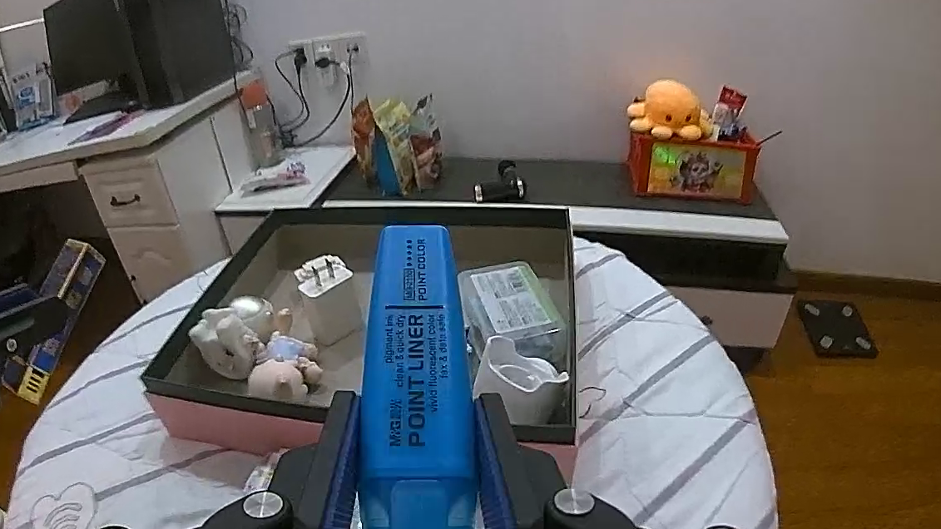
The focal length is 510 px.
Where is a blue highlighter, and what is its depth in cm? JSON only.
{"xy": [416, 410], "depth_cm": 10.5}
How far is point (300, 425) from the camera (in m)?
0.284
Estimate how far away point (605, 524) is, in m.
0.068
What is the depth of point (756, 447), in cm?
26.4
